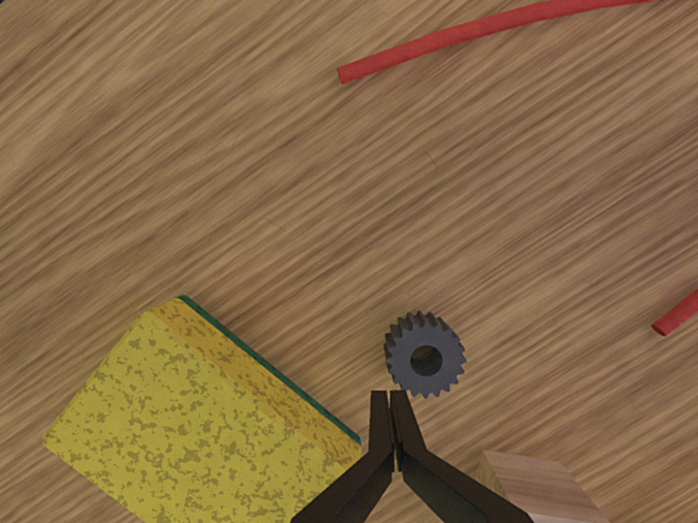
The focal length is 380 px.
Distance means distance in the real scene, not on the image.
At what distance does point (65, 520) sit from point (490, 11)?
1.017 feet

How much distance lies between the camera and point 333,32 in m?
0.16

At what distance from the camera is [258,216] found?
169 millimetres

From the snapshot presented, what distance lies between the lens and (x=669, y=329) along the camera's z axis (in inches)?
6.49

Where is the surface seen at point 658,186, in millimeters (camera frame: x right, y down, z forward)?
(134, -33, 164)

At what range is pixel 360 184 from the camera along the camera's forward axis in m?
0.17

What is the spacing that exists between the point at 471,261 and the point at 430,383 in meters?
0.06

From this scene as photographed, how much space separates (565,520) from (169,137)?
0.22 meters

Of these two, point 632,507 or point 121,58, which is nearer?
point 121,58

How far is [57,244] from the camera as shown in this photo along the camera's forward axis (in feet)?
0.56

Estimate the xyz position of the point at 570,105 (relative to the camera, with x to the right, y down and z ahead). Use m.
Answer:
(0.094, -0.067, 0.160)

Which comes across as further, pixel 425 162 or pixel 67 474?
pixel 67 474

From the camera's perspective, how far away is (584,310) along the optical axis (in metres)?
0.17

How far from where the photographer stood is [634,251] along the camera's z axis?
167 mm

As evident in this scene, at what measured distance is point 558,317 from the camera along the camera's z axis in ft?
0.56
